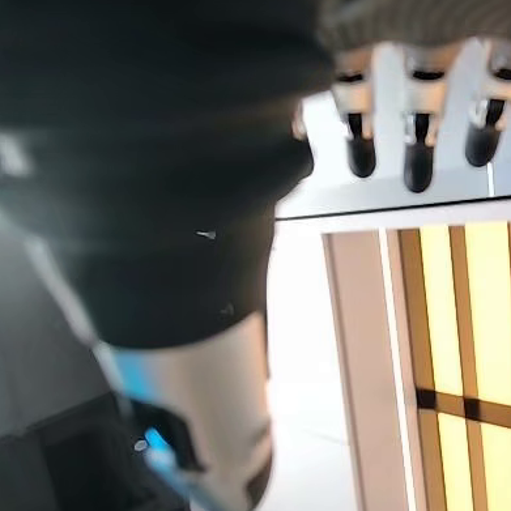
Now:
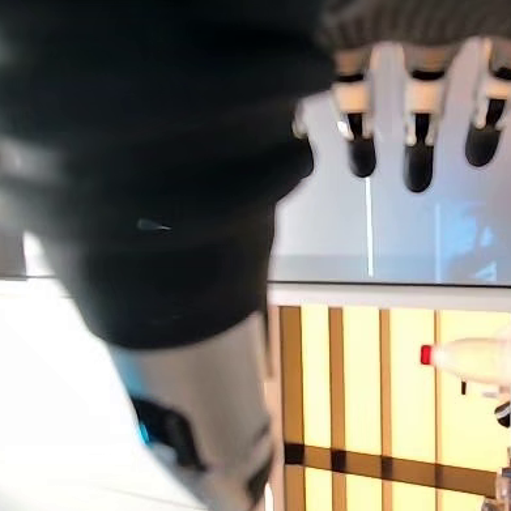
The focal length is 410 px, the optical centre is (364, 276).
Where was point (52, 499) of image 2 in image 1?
hidden
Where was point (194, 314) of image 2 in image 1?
on the gripper
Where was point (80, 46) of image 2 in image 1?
on the gripper
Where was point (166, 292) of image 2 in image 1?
on the gripper
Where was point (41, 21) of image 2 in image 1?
on the gripper
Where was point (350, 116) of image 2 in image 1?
on the gripper
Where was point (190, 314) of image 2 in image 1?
on the gripper
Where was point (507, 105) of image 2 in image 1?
on the gripper
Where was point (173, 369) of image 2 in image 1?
on the gripper
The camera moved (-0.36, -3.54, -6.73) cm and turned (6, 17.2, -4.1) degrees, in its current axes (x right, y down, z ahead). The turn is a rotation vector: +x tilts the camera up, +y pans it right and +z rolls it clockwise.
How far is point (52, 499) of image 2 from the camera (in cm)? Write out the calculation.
Match in image 1: hidden, so can't triangulate
Depth ≈ 106.9 cm
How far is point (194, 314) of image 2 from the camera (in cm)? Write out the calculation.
Match in image 1: it moves with the camera, so can't triangulate
Depth ≈ 6.8 cm
